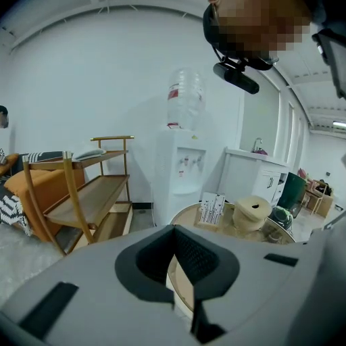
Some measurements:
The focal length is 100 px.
[INFO] sensor-to-spot at (192, 96) distance: 0.57 metres
[INFO] measured depth of the spot at (213, 131): 1.05 metres
[INFO] the spot at (181, 156) depth estimate: 0.61 metres
[INFO] dist the spot at (181, 156) to the wooden shelf at pixel (89, 197): 0.58 metres
[INFO] the wooden shelf at pixel (89, 197) depth estimate: 0.47 metres
[INFO] the spot at (172, 153) distance from viewpoint: 0.58 metres
[INFO] front-most of the spot at (133, 93), the spot at (178, 117): the spot at (178, 117)
[INFO] the spot at (144, 123) depth (from camera): 0.88 metres
